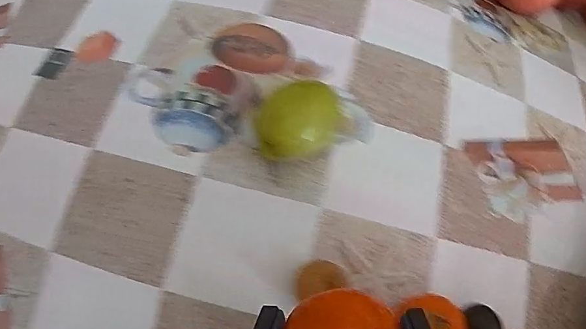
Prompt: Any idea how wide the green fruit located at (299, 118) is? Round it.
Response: Maybe 0.04 metres.

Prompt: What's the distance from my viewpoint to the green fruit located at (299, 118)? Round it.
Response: The camera is 0.19 metres from the green fruit located at (299, 118).

